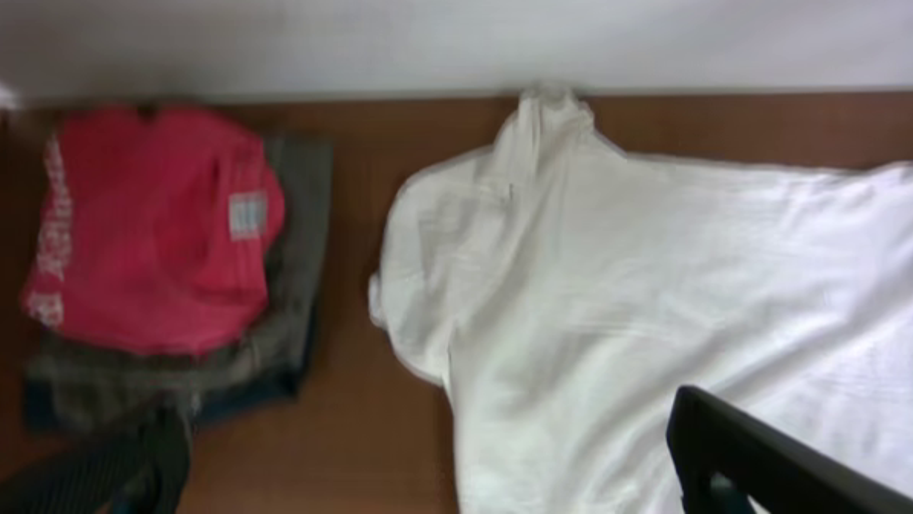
If you stood beside the camera facing the same way as the lens, which side is the T-shirt located at (x=603, y=276) on, left or right?
Answer: right
Which side of the image, right or left, is farther from the red garment located at (x=164, y=205)?
Answer: right
